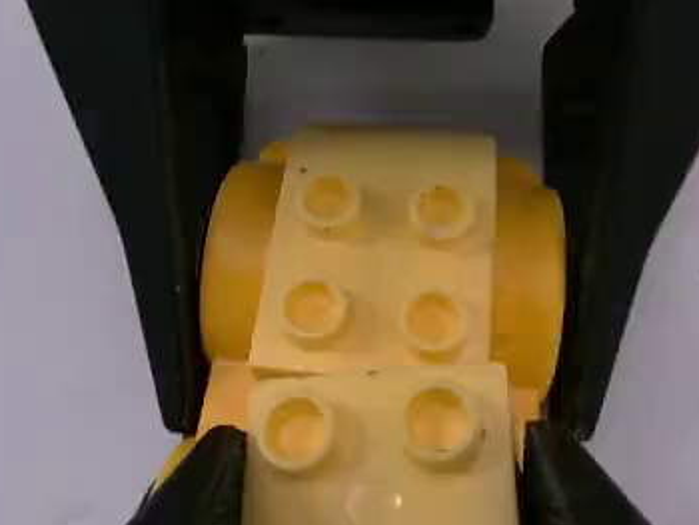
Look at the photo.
- How far would my fingertips travel in a straight line to get to the yellow block at x=374, y=506 in millimeters? No need to be exact.
- 8 millimeters
